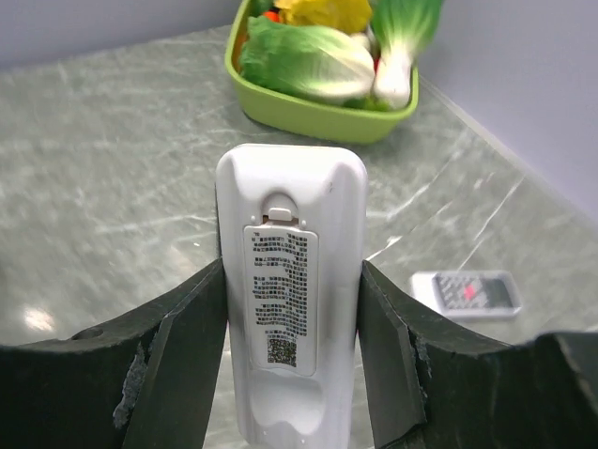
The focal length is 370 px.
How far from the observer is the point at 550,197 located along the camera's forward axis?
57.4 cm

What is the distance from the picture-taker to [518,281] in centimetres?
47.6

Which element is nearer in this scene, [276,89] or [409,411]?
[409,411]

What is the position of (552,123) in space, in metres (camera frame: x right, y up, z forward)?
(0.393, 0.157, 0.559)

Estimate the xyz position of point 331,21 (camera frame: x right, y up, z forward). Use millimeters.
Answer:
(49, 306, 549)

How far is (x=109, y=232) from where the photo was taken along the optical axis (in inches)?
16.39

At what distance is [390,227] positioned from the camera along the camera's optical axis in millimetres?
488

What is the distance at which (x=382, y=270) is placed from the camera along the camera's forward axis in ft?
1.479

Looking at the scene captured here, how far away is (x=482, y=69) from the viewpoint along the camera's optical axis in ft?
1.996

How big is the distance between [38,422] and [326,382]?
0.099 metres

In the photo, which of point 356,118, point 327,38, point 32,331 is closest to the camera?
point 32,331

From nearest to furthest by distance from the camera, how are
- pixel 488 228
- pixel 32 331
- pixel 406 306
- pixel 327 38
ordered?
pixel 406 306, pixel 32 331, pixel 327 38, pixel 488 228

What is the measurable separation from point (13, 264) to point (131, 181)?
149 mm

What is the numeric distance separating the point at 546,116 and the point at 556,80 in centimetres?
5.6

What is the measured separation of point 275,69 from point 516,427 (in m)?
0.464

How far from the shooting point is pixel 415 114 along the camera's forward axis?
62.9 centimetres

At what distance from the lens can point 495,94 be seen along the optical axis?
60.9 centimetres

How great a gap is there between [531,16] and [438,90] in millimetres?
186

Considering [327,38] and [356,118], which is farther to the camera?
[356,118]

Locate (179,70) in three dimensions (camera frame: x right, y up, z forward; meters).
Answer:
(-0.189, 0.244, 0.585)

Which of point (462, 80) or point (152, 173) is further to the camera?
point (462, 80)

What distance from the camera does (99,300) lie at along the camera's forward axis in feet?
1.231

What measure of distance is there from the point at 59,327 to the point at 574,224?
68.7 cm
